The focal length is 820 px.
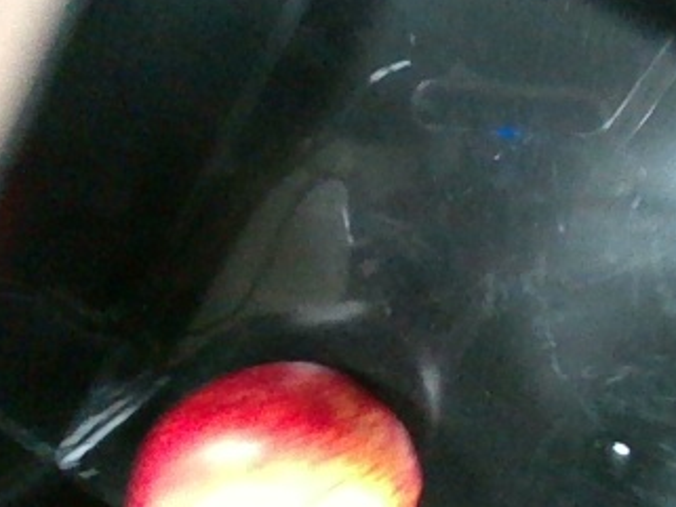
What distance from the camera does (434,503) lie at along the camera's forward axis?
0.862 ft

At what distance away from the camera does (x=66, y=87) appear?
0.169 m

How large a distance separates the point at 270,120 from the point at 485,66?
67 mm

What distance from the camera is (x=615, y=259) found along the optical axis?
0.774 feet

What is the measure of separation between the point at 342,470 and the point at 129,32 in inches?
4.47

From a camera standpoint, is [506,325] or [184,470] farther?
[506,325]

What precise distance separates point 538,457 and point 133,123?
15.6 cm

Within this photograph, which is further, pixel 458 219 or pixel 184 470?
pixel 458 219

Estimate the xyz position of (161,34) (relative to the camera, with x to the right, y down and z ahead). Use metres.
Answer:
(-0.039, -0.049, 0.189)

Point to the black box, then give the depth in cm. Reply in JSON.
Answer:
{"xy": [207, 43], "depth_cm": 21.1}

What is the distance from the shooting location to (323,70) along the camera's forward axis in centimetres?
24.7

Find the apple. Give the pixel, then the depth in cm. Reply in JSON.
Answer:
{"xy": [274, 505], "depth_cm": 20.2}

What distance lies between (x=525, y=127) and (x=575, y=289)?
51mm

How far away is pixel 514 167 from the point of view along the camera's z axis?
23.8cm

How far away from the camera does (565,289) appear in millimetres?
241

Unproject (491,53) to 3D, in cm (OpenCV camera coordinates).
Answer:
(4.5, -5.8, 23.4)

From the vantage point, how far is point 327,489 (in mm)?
201

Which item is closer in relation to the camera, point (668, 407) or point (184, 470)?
point (184, 470)

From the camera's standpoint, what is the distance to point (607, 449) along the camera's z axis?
0.806ft
